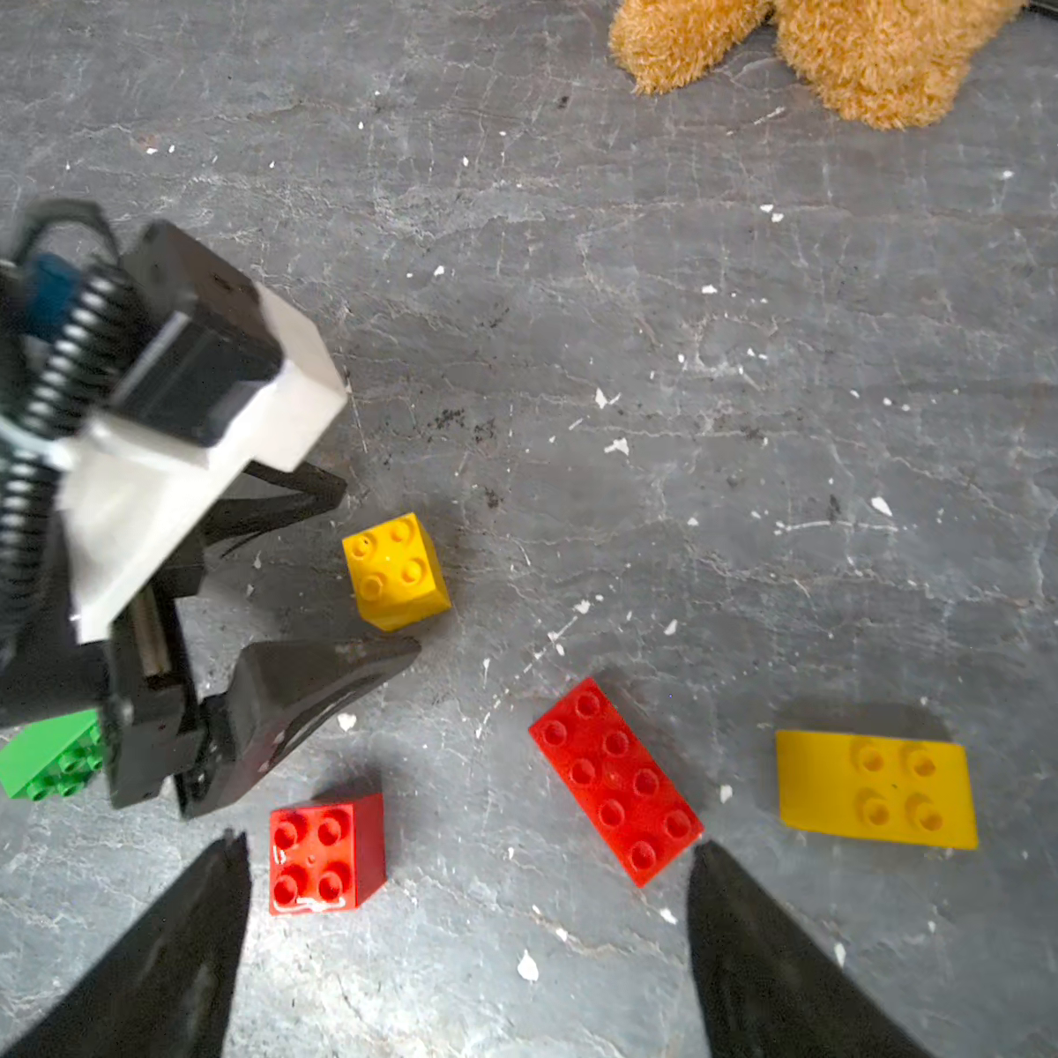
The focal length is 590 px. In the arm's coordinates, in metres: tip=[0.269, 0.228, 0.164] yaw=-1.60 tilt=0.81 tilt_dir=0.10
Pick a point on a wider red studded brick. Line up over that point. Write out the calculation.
Wider red studded brick: pixel (642, 817)
Where the gripper would land: (527, 801)
Gap right in the image ≈ 0.042 m
Gap up in the image ≈ -0.003 m
Image right, in the arm's axes = (cos(yaw), sin(yaw)) = (cos(-1.60), sin(-1.60)) = (-0.029, -1.000)
Image up, in the arm's axes = (-sin(yaw), cos(yaw)) = (1.000, -0.029)
Move = gap right * image right + gap up * image up = 0.042 * (-0.029, -1.000) + (-0.003) * (1.000, -0.029) = (-0.004, -0.042) m
Goal = tip + move = (0.269, 0.228) + (-0.004, -0.042) = (0.265, 0.186) m
Distance to move = sqrt((-0.004)^2 + (-0.042)^2) = 0.042 m
Lined up to begin with (within 0.02 m)? 0.042 >= 0.02, so no
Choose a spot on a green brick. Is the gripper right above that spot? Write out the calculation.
Green brick: pixel (48, 762)
Where the gripper would land: (527, 801)
Gap right in the image ≈ -0.189 m
Gap up in the image ≈ 0.013 m
Image right, in the arm's axes = (cos(yaw), sin(yaw)) = (cos(-1.60), sin(-1.60)) = (-0.029, -1.000)
Image up, in the arm's axes = (-sin(yaw), cos(yaw)) = (1.000, -0.029)
Move = gap right * image right + gap up * image up = -0.189 * (-0.029, -1.000) + 0.013 * (1.000, -0.029) = (0.018, 0.189) m
Goal = tip + move = (0.269, 0.228) + (0.018, 0.189) = (0.287, 0.417) m
Distance to move = sqrt(0.018^2 + 0.189^2) = 0.190 m
Lined up (within 0.02 m)? 0.190 >= 0.02, so no
